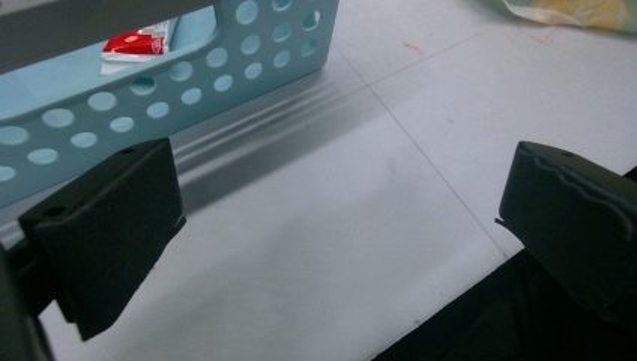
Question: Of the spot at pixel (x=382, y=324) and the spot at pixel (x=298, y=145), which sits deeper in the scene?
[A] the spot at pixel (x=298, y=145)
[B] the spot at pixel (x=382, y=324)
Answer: A

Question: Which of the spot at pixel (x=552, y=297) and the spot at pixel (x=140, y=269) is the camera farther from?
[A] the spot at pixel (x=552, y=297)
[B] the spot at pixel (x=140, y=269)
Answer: A

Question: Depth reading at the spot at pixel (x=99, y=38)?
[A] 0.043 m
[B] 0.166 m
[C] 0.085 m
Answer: C

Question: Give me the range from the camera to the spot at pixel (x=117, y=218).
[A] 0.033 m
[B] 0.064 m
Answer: B

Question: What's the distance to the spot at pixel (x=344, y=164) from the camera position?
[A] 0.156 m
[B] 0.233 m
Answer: A

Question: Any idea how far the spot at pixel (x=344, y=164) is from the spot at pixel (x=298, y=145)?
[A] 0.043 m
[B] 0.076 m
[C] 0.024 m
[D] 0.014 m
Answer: C

